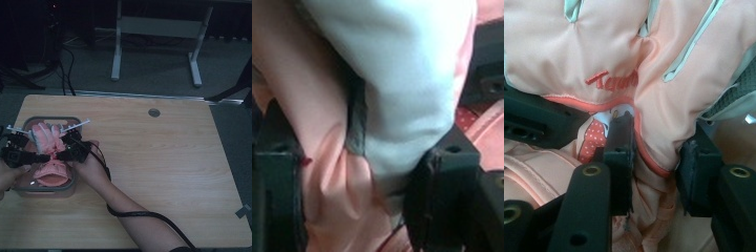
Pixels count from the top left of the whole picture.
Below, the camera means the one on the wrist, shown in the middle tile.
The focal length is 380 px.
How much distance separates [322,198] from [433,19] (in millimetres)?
44

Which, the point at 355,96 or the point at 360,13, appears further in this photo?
the point at 355,96

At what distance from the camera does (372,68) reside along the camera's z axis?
2.63 inches

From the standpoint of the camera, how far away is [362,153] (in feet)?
0.267

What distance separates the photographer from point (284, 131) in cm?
8.2

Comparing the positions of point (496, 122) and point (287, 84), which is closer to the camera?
point (287, 84)

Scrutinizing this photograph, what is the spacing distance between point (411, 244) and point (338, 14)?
0.185 ft

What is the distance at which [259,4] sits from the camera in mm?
68

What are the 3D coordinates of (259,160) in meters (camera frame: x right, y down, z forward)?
(-0.024, 0.007, 0.075)

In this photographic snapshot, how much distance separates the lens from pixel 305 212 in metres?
0.087

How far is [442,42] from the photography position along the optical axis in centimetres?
6.9

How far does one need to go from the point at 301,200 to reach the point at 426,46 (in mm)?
43

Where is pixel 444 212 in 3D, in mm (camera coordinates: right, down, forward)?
(13, 18, 82)

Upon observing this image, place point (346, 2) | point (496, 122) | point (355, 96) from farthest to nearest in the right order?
point (496, 122) → point (355, 96) → point (346, 2)

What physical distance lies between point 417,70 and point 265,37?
1.17 inches

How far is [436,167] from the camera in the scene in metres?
0.078

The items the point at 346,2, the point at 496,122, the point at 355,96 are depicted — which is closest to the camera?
the point at 346,2

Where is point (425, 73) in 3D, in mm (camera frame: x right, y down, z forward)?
(8, -9, 69)

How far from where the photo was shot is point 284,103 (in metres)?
0.077

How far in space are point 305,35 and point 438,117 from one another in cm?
3.1

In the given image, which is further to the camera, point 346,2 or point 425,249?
point 425,249

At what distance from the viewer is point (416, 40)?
0.211 ft
